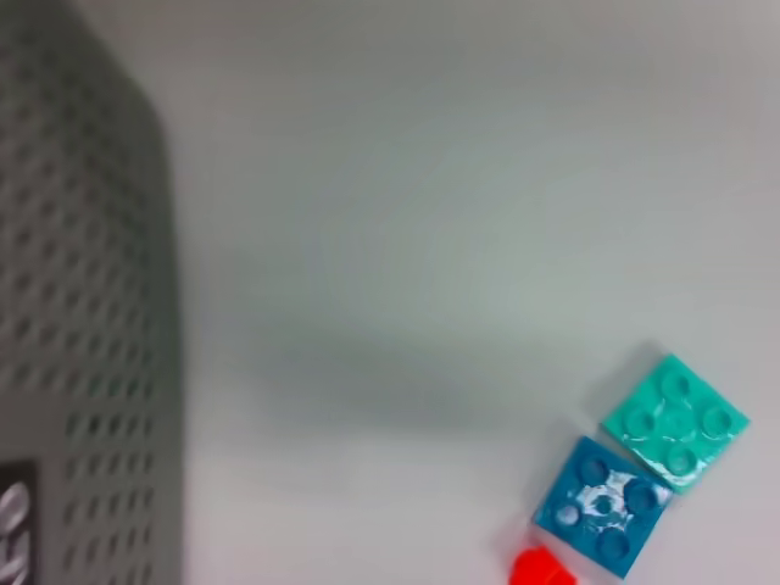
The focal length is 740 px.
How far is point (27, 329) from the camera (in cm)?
17.0
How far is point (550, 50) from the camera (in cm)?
26.9
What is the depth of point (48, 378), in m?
0.18
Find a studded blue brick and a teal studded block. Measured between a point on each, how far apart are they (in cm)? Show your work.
Studded blue brick: pixel (602, 506), depth ≈ 23.2 cm
Teal studded block: pixel (678, 425), depth ≈ 23.3 cm
Offset in the image plane ≈ 3.4 cm
Depth offset = 23.3 - 23.2 = 0.1 cm
Total distance = √(offset in the image plane² + depth offset²) = √(3.4² + 0.1²) = 3.4 cm
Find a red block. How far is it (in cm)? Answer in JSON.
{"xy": [538, 567], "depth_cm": 23.2}
